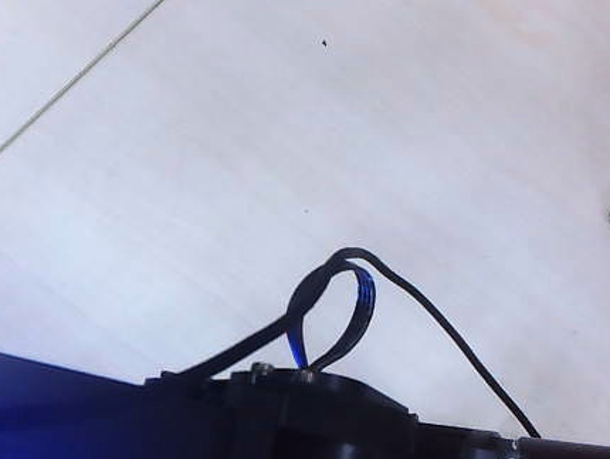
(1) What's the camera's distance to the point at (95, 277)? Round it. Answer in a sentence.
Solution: The range from the camera to the point at (95, 277) is 36 centimeters.
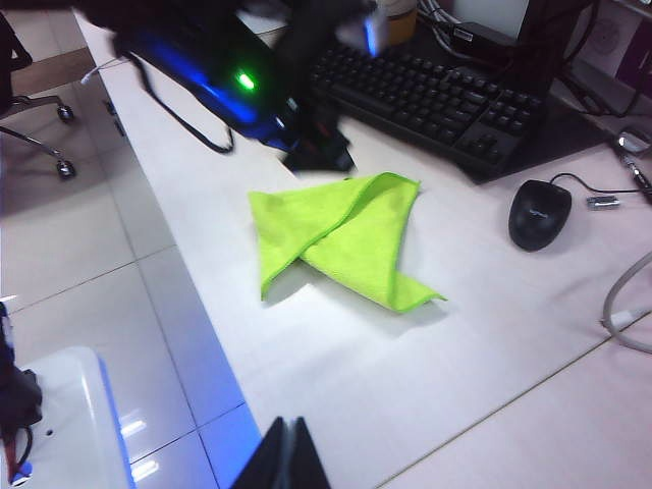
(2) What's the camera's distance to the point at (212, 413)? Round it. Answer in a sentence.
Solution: The range from the camera to the point at (212, 413) is 129 centimeters.
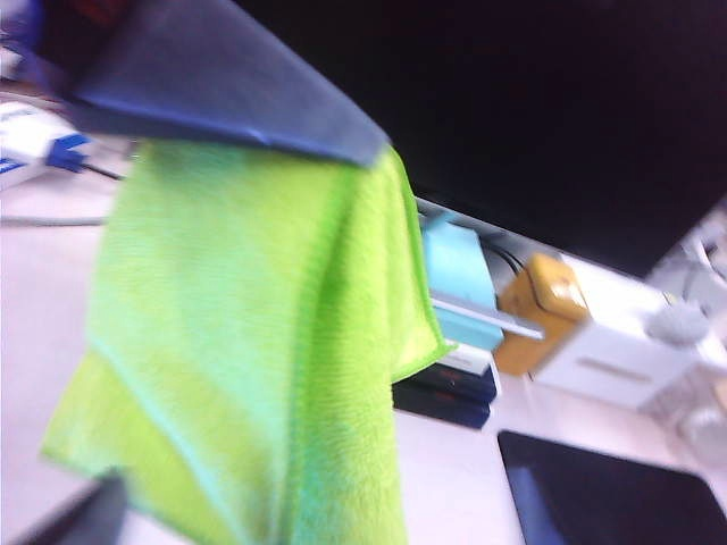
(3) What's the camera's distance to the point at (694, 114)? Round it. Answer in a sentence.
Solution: The range from the camera to the point at (694, 114) is 45 centimeters.
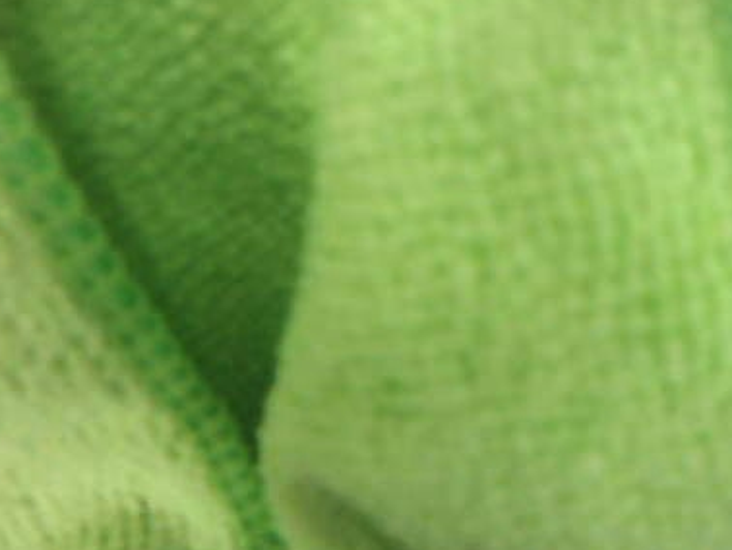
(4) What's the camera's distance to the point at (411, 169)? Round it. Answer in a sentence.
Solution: The range from the camera to the point at (411, 169) is 7 centimeters.
